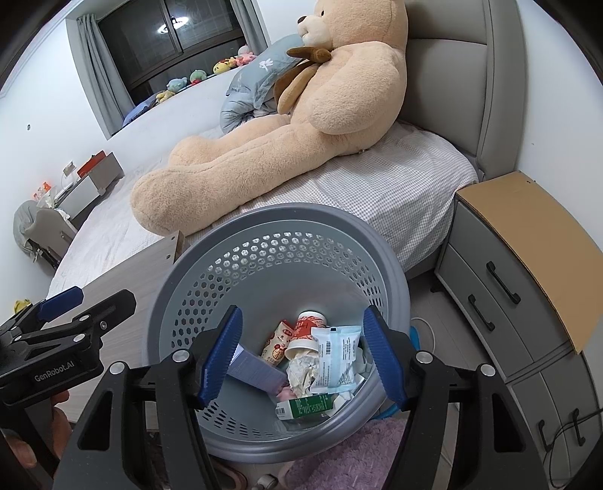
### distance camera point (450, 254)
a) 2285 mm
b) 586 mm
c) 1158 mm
b)

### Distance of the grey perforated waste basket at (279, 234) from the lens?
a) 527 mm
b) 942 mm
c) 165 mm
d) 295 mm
d)

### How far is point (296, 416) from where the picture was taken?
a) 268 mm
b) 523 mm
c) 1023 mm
a)

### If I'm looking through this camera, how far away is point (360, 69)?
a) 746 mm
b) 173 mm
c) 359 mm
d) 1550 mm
c)

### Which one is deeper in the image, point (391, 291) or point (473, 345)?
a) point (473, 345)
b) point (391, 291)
a)

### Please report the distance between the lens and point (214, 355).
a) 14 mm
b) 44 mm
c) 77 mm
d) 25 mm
c)

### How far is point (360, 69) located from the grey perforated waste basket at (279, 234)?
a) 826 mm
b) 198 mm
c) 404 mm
c)

